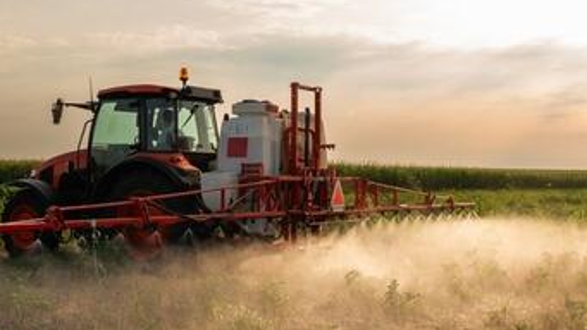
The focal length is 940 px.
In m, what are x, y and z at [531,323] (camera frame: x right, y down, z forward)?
(2.48, 1.66, 10.01)

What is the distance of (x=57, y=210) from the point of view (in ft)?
39.2

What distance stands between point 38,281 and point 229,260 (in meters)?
2.51

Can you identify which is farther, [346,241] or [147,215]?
[346,241]

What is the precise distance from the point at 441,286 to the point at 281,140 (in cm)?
405

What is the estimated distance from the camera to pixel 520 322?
10.0 meters

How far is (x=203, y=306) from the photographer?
10117 millimetres

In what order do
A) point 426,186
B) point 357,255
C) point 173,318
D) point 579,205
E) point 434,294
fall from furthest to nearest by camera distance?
point 426,186
point 579,205
point 357,255
point 434,294
point 173,318

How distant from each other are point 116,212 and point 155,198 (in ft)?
4.87

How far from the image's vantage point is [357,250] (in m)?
14.3

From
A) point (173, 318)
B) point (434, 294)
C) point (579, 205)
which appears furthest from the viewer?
point (579, 205)

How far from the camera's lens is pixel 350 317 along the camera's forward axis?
10540 mm

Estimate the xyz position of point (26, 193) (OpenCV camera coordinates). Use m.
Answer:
(-4.25, 0.45, 15.02)

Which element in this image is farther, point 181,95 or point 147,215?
point 181,95

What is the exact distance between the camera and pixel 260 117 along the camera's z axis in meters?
14.7

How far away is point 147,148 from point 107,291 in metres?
3.94

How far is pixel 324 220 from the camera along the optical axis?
14.8 m

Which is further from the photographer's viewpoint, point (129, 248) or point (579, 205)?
point (579, 205)

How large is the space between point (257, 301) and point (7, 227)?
3305 mm

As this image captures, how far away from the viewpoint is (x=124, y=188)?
46.4 ft

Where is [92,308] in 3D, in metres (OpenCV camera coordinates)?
(-2.14, 1.52, 10.10)

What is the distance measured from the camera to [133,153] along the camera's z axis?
14535 millimetres

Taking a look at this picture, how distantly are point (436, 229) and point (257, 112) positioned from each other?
395 cm
